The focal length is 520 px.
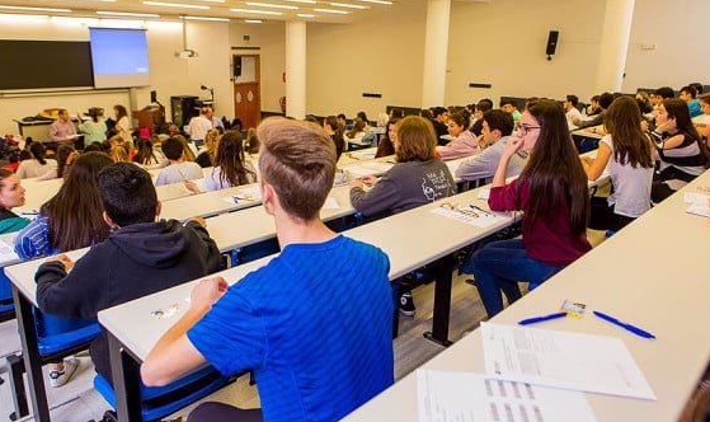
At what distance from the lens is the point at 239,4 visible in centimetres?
1157

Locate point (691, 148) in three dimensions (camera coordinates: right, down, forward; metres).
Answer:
(2.88, -0.54, 4.42)

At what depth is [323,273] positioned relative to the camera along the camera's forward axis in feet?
3.97

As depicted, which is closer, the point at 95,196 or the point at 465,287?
the point at 95,196

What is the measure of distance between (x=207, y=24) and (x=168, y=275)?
15.0 metres

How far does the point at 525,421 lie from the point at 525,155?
11.5ft

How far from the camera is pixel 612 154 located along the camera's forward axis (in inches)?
136

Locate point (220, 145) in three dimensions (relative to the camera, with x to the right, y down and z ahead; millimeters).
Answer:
(-1060, -516, 4179)

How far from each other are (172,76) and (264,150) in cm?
1494

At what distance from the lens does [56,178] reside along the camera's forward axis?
5.50 m

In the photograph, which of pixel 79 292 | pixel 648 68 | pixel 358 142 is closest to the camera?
pixel 79 292

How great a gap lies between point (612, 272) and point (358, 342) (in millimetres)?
1146

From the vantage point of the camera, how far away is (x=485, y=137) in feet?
15.8

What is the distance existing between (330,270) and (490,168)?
317 centimetres

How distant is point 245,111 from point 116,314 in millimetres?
17045

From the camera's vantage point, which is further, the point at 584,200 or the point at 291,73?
the point at 291,73

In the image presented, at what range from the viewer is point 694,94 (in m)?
8.33

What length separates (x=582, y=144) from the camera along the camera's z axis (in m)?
6.74

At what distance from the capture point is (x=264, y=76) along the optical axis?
718 inches

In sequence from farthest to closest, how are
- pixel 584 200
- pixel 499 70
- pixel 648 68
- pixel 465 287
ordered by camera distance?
pixel 499 70 > pixel 648 68 > pixel 465 287 > pixel 584 200

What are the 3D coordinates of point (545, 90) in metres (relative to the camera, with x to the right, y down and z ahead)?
(4.45, -2.80, 12.17)

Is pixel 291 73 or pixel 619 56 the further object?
pixel 291 73

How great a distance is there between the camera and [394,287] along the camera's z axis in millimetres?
2982
